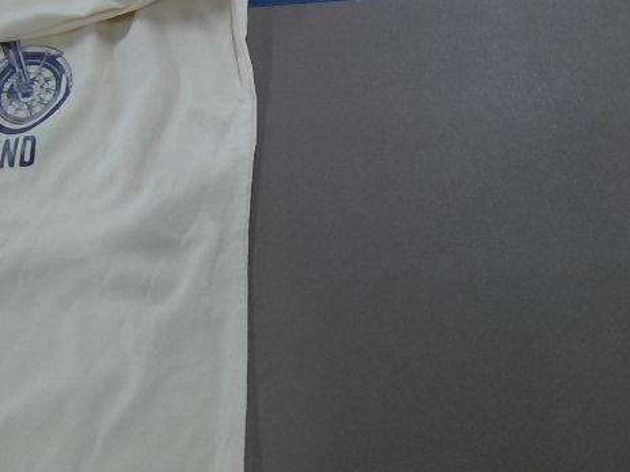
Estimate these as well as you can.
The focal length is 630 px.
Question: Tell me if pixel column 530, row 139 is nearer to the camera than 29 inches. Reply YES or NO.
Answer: YES

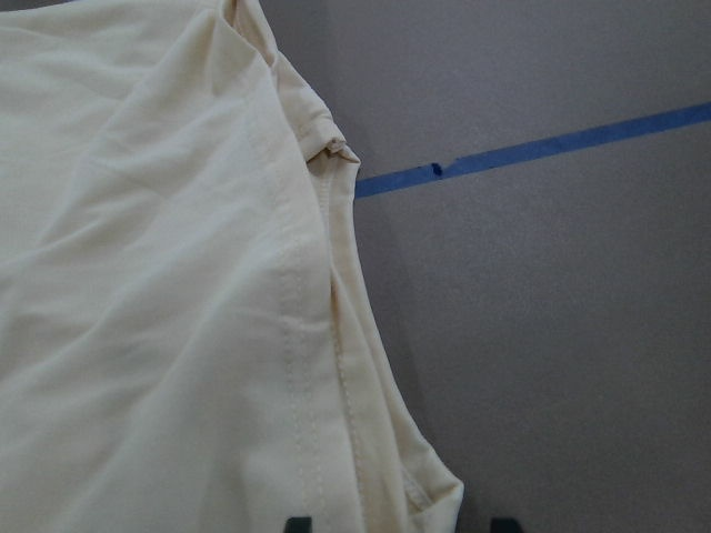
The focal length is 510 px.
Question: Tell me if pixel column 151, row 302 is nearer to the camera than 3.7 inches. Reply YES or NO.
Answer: NO

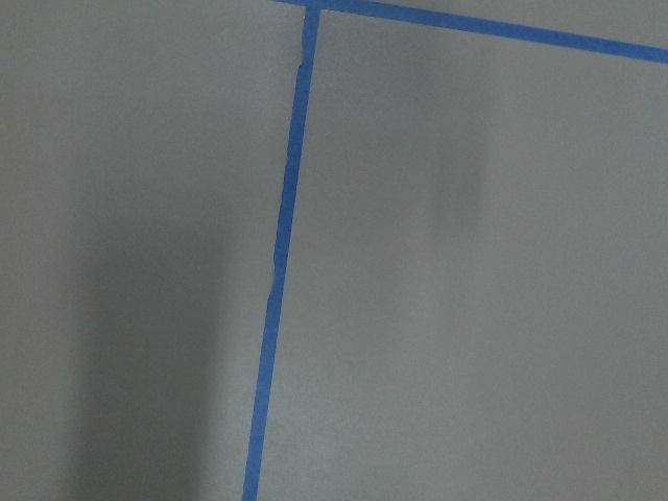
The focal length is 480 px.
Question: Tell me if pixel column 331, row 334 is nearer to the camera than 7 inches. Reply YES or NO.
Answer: NO

